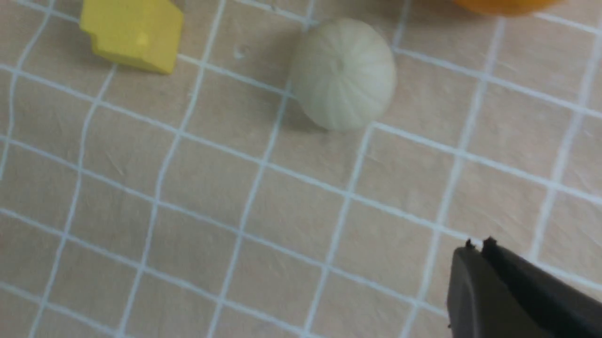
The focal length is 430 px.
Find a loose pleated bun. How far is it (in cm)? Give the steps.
Location: (343, 73)
Edges: (309, 29), (376, 119)
Size in the image = sqrt((376 - 309)^2 + (119 - 29)^2) = 112 px
Real size: about 5.1 cm
Depth = focal length * real size / size in the image = 430 * 5.1 / 112 = 19.6 cm
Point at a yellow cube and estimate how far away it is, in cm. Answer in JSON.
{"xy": [134, 35], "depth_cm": 20.1}
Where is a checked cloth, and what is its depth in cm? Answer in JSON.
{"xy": [211, 187], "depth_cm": 22.5}
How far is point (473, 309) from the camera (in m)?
0.09
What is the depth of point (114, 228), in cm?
23.3
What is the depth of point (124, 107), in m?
0.23
